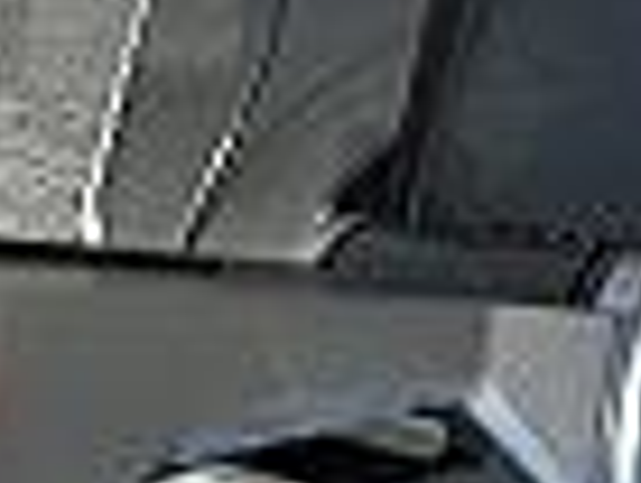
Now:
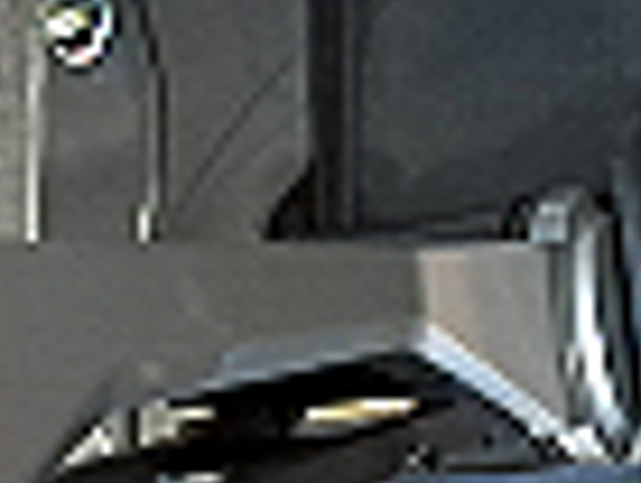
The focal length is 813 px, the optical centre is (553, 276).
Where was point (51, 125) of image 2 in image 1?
[151, 22]
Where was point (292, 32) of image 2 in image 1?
[412, 3]
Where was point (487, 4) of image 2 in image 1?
[612, 29]
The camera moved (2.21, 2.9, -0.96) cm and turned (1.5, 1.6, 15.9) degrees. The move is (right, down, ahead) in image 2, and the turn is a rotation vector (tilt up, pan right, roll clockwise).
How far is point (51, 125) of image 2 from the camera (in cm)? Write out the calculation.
Match in image 1: (151, 22)
Lens distortion: small
Without the rotation = (151, 22) rotated by (-1.5, -1.6, -15.9) degrees = (73, 165)
Shift in y = 165 - 125 = 40 px
Pixels from centre = 165 - 276 = -111 px
Depth = (focal length × move down - pixels from centre × move ahead) / shift = (813 × 2.9 - (-111) × (-0.96)) / 40 = (2357.7 - 106.56) / 40 = 2251.14 / 40 = 56.3 cm
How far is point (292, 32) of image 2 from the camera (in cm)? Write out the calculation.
Match in image 1: (412, 3)
Lens distortion: small
Without the rotation = (412, 3) rotated by (-1.5, -1.6, -15.9) degrees = (323, 76)
Shift in y = 76 - 32 = 44 px
Pixels from centre = 76 - 276 = -200 px
Depth = (focal length × move down - pixels from centre × move ahead) / shift = (813 × 2.9 - (-200) × (-0.96)) / 44 = (2357.7 - 192) / 44 = 2165.7 / 44 = 49.2 cm
